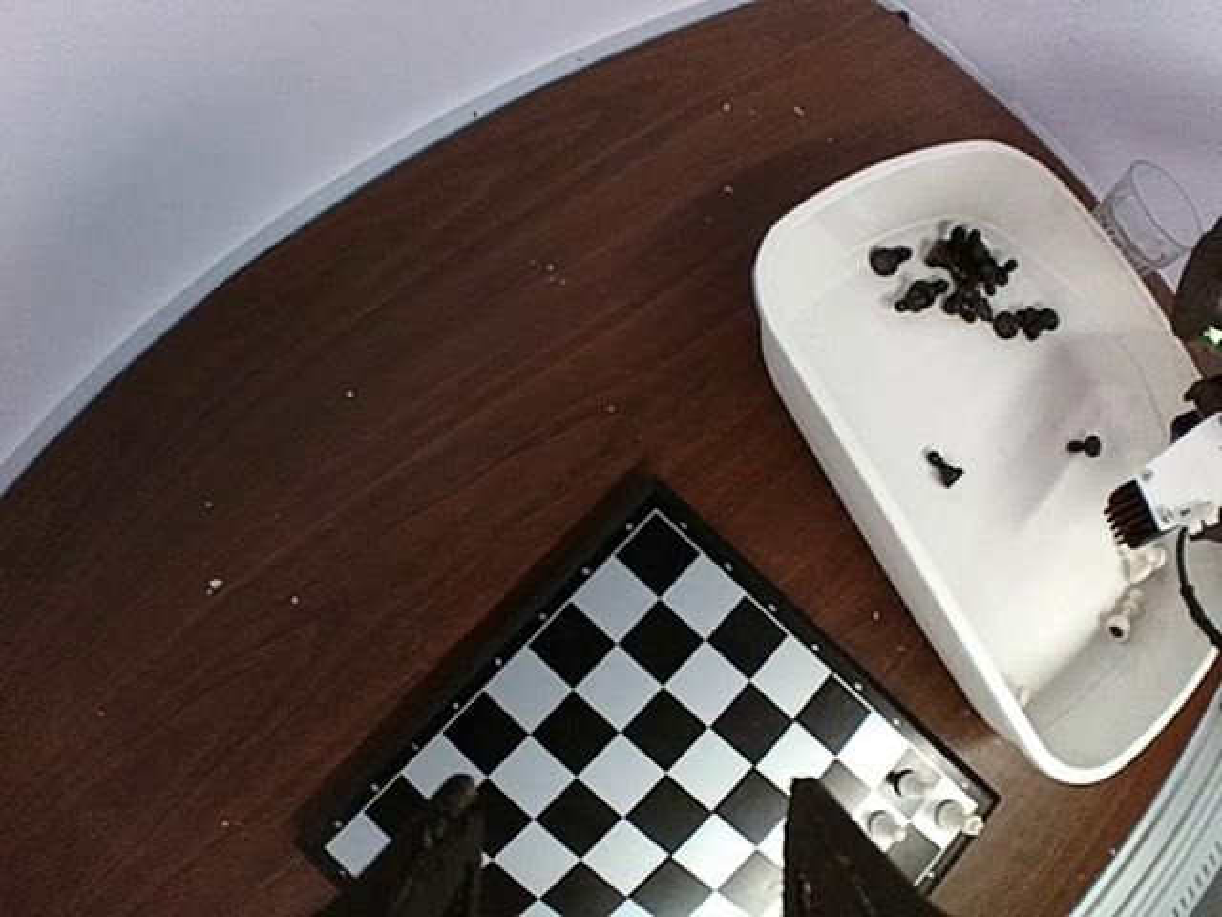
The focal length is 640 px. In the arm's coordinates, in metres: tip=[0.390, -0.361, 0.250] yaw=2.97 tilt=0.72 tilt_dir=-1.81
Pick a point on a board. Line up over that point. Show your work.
Board: at (659, 719)
Going straight down, the gripper lands at: (605, 715)
Gap right in the picture ≈ 0.027 m
Gap up in the picture ≈ -0.001 m
Picture right, in the arm's axes = (cos(yaw), sin(yaw)) = (cos(2.97), sin(2.97)) = (-0.985, 0.171)
Picture up, in the arm's axes = (-sin(yaw), cos(yaw)) = (-0.171, -0.985)
Move = gap right × picture right + gap up × picture up = 0.027 × (-0.985, 0.171) + (-0.001) × (-0.171, -0.985) = (-0.026, 0.006) m
Target = tip + move = (0.390, -0.361) + (-0.026, 0.006) = (0.364, -0.355) m
Distance to move = √((-0.026)² + 0.006²) = 0.027 m
Lined up before the move (within 0.02 m)? 0.027 ≥ 0.02, so no
